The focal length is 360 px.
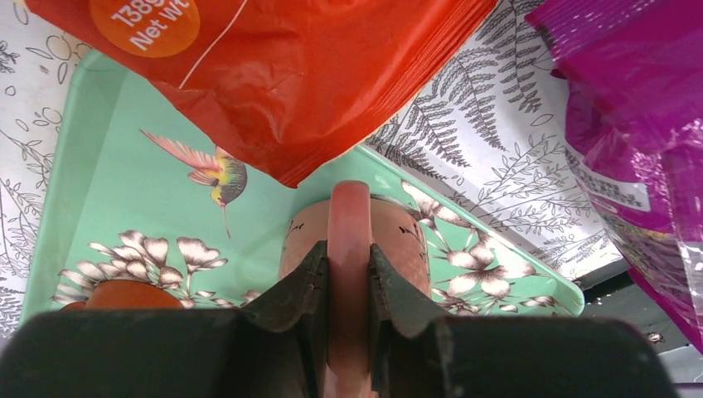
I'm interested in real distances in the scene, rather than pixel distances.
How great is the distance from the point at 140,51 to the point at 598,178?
0.455 feet

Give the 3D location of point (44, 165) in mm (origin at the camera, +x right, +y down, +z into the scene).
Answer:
(-158, -19, 181)

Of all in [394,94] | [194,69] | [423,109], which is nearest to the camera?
[194,69]

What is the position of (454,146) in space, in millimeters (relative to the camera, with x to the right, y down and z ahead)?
(48, -26, 167)

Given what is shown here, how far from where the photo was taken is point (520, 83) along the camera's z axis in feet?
0.474

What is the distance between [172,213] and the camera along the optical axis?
0.197 m

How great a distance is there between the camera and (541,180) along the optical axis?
180 millimetres

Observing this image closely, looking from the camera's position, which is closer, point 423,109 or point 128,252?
point 423,109

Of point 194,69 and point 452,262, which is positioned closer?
point 194,69

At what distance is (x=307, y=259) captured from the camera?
0.384ft

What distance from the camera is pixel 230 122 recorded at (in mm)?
111

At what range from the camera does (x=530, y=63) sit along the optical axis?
5.46 inches

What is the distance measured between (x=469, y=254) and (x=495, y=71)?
11.4cm

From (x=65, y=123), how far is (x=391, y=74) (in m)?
0.128

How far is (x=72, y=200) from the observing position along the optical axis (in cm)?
18.8

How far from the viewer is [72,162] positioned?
16.2 centimetres

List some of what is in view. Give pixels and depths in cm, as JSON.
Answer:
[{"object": "tray", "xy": [99, 174], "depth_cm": 17.8}, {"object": "orange bag", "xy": [274, 83], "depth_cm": 11.1}, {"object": "mug", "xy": [402, 240], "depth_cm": 16.5}]

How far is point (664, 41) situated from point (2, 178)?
0.279m
